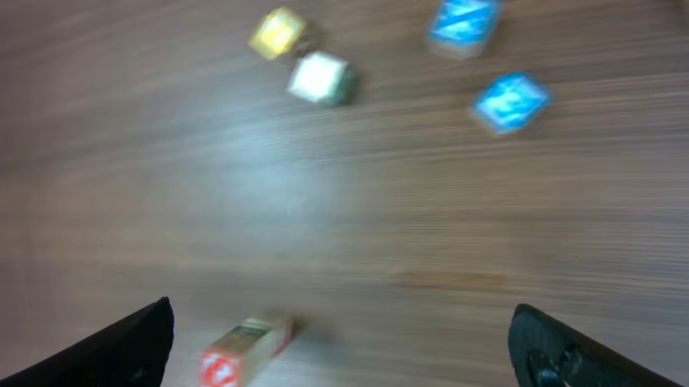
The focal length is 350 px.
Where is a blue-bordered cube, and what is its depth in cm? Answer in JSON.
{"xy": [515, 98], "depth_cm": 23.3}
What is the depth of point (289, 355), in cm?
32.4
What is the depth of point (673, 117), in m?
0.232
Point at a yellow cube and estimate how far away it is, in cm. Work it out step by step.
Location: (283, 25)
Opposite edges: (262, 23), (294, 44)
Span in pixels = √((294 − 262)² + (44 − 23)²) = 38 px
Physical span ≈ 3.2 cm
Distance = focal length × physical span / span in pixels = 350 × 3.2 / 38 = 29.5 cm
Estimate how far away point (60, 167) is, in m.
0.411
